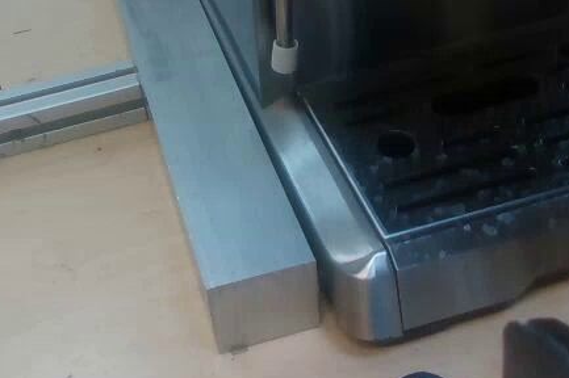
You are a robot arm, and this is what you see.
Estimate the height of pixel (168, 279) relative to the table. It's 0.0 centimetres up.
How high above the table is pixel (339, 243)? Its height is 5.3 centimetres.
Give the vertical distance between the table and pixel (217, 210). It's 4.9 centimetres up.
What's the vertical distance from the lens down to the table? It's 32.4 centimetres up.
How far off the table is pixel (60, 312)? It's 0.0 centimetres up.
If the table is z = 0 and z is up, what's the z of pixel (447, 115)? It's 5.6 centimetres up.
